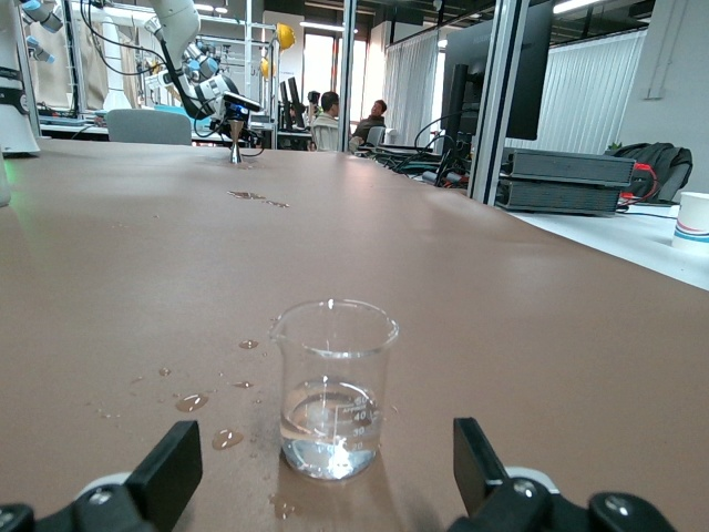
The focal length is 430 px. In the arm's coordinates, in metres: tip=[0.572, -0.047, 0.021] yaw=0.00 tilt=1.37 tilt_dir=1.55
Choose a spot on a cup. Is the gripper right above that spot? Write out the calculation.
Cup: pixel (316, 405)
Spot straight below the gripper: (323, 488)
Error right in the image ≈ -0.005 m
Error up in the image ≈ 0.008 m
Image right, in the arm's axes = (cos(yaw), sin(yaw)) = (cos(0.00), sin(0.00)) = (1.000, 0.000)
Image up, in the arm's axes = (-sin(yaw), cos(yaw)) = (0.000, 1.000)
Move = error right · image right + error up · image up = -0.005 · (1.000, 0.000) + 0.008 · (0.000, 1.000) = (-0.005, 0.008) m
Target = tip + move = (0.572, -0.047) + (-0.005, 0.008) = (0.567, -0.039) m
Distance to move = √((-0.005)² + 0.008²) = 0.009 m
Lined up (within 0.02 m)? 0.009 < 0.02, so yes
